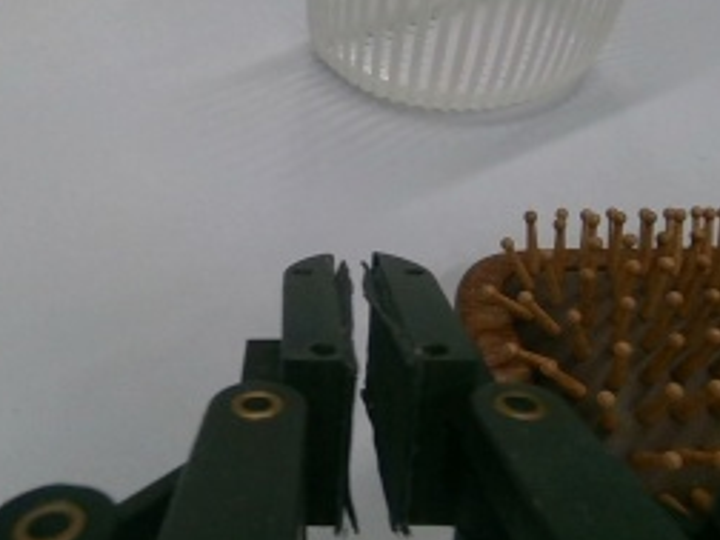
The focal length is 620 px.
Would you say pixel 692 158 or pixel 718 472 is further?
pixel 692 158

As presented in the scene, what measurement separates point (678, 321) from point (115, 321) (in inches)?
5.19

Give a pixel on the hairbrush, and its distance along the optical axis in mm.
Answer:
(712, 358), 120 mm

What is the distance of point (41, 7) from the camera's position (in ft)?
0.890

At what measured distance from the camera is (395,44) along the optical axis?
8.58 inches

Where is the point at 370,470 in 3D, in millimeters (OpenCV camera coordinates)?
(2, 44, 138)

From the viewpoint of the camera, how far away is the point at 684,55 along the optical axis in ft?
0.959

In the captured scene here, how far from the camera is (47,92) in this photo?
8.95 inches

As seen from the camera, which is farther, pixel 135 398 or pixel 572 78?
pixel 572 78

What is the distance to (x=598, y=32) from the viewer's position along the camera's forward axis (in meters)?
0.242

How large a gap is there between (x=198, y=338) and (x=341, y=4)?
0.133m

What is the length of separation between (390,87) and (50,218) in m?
0.128

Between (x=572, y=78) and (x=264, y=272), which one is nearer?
(x=264, y=272)

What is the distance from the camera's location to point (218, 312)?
0.168 m

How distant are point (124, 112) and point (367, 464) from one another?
16.0 centimetres

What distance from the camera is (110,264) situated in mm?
174

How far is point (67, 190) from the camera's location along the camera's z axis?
193mm

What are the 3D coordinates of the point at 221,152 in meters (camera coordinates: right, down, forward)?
(-0.049, -0.041, 0.214)
